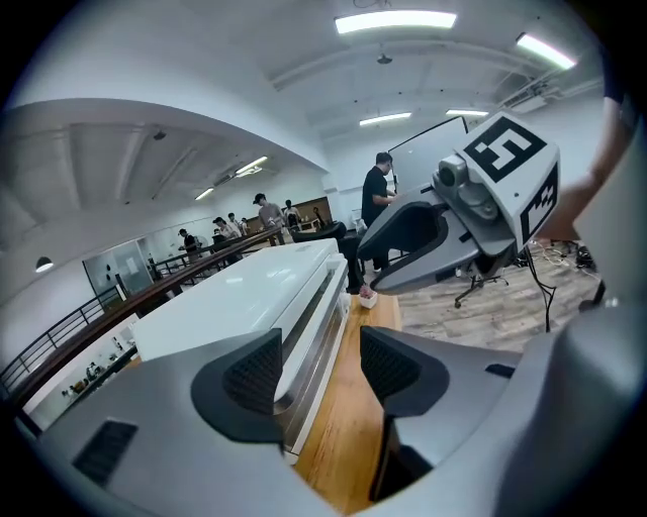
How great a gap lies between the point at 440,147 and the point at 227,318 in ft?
6.339

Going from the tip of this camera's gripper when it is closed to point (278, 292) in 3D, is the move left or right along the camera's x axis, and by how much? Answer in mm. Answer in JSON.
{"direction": "left", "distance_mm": 63}

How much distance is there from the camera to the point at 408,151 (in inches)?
60.88

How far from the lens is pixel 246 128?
4.081ft

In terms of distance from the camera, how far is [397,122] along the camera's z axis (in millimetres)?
3173

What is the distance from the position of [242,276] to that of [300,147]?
3073mm

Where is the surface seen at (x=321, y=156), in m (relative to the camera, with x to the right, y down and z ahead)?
(-0.010, -2.644, 3.630)

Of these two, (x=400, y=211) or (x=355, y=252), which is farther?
(x=355, y=252)

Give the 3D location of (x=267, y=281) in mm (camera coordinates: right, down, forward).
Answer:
(-84, 39, 223)

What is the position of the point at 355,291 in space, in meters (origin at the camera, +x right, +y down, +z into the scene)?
(0.274, 0.299, 1.236)

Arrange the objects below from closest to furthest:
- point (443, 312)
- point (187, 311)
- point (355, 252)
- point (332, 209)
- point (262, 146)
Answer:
point (187, 311), point (355, 252), point (443, 312), point (262, 146), point (332, 209)

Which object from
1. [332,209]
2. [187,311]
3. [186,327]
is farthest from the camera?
[332,209]

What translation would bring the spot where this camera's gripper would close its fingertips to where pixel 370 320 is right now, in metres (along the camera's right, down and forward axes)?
(0.143, 0.151, 0.336)

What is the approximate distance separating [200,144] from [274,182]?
2.490m

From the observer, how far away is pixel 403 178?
1786 mm

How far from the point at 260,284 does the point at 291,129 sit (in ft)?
9.983

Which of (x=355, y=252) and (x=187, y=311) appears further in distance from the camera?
(x=355, y=252)

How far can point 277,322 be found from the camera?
0.156m

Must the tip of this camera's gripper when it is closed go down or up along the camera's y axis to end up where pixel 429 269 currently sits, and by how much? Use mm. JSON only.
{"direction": "up", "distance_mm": 42}

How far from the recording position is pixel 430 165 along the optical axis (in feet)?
4.223

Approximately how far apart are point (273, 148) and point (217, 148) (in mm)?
2275

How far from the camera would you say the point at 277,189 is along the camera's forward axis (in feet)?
15.413

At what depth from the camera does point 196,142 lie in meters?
2.270

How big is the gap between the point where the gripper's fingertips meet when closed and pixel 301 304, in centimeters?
10.3

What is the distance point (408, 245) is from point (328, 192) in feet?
15.546

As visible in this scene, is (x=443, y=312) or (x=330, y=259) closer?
(x=330, y=259)

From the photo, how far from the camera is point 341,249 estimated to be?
1.000 m
